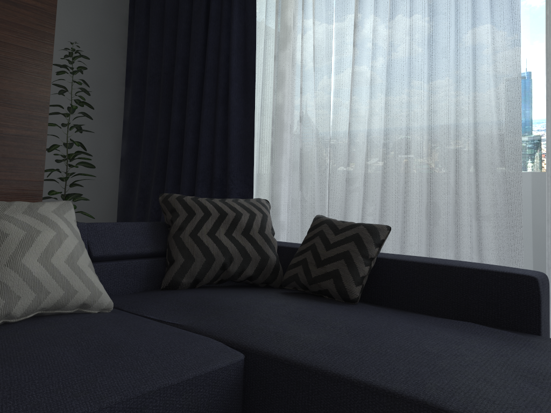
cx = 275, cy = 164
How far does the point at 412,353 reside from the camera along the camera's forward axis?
132 centimetres

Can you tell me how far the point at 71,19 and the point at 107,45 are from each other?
370mm

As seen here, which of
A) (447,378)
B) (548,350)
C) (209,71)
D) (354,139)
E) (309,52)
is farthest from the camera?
(209,71)

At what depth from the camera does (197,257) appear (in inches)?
83.6

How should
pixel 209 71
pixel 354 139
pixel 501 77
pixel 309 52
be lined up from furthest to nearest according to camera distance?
pixel 209 71 > pixel 309 52 > pixel 354 139 > pixel 501 77

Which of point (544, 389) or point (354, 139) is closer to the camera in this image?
point (544, 389)

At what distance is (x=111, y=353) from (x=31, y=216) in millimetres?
654

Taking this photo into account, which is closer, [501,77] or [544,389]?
[544,389]

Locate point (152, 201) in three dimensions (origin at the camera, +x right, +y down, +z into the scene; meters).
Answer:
(-1.03, 0.32, 3.97)

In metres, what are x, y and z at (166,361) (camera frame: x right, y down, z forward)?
(-0.28, 0.51, 1.23)

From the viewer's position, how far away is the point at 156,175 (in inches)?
156

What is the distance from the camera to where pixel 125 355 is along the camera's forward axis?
1228 mm

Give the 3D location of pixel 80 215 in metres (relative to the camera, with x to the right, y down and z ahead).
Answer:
(-1.66, 0.44, 4.04)

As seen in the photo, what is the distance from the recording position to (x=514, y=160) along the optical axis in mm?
2348

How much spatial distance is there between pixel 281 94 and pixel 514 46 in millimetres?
1485

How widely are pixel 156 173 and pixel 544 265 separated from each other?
2.87 metres

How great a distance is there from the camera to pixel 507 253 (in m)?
2.34

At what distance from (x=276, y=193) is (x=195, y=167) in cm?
83

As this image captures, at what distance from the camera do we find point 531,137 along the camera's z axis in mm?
2405

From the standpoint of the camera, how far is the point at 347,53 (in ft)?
9.93

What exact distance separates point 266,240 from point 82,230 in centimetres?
83

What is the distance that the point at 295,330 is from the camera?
1.48 meters

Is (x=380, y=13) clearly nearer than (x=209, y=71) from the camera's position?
Yes
